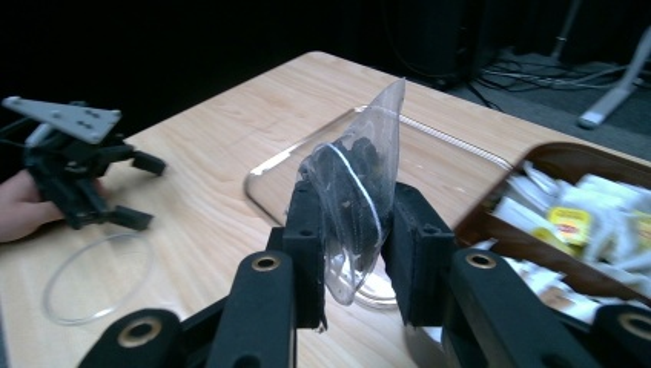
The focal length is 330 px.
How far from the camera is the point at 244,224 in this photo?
37.1cm

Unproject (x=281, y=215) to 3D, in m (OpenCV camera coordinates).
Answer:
(-0.048, 0.035, 0.374)

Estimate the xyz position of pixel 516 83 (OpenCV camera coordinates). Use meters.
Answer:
(1.007, -0.527, 1.742)

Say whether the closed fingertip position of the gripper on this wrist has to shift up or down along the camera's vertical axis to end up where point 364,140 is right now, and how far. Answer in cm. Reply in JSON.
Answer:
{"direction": "up", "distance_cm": 1.9}

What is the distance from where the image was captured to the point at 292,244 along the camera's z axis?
0.241ft

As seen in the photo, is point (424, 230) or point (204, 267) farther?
point (204, 267)

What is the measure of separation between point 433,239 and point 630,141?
1741 millimetres

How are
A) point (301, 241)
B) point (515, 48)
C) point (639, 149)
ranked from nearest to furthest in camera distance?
point (301, 241)
point (639, 149)
point (515, 48)

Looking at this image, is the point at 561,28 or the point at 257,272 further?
the point at 561,28

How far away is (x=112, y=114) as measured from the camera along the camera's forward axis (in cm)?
35.7

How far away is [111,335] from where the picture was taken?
5.3 cm

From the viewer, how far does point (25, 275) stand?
0.352 meters

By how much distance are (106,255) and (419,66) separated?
1.636 meters

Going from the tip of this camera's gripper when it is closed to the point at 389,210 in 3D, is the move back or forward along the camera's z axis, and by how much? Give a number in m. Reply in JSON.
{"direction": "back", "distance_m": 0.021}

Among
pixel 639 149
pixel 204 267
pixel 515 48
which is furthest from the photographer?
pixel 515 48

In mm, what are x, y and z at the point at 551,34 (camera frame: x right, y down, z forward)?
(1259, -830, 1837)

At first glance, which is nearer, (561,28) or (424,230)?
(424,230)

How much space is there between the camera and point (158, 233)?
374 millimetres

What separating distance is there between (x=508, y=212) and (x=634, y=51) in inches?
82.97

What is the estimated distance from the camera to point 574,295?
24.1 centimetres

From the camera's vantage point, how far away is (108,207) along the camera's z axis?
345 mm

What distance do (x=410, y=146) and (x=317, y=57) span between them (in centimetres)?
34.0

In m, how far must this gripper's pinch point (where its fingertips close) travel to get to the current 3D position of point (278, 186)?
0.305

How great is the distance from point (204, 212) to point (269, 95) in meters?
0.269

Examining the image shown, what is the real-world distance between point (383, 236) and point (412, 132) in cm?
39.4

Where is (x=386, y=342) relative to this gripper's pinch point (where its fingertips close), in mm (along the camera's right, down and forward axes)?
(40, 121, 153)

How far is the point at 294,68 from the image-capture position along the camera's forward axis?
25.66 inches
